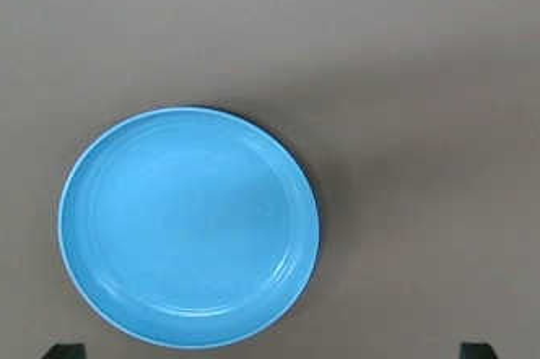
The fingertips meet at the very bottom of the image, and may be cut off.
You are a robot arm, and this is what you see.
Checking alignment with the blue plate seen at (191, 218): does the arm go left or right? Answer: left
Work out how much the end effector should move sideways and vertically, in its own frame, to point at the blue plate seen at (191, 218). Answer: 0.088 metres to the left; 0.046 metres down
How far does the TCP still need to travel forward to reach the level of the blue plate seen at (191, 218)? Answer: roughly 0.332 metres
